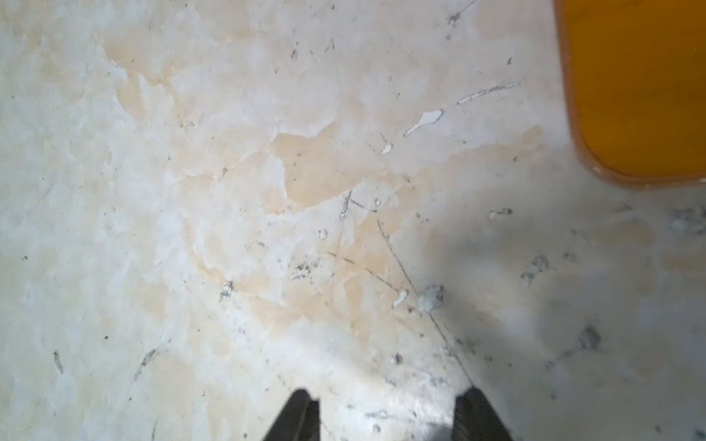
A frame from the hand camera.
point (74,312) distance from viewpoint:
0.226 m.
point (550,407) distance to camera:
0.123 m.
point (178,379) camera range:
0.191 m.
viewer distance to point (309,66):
0.161 m.
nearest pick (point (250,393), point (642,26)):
Point (642,26).
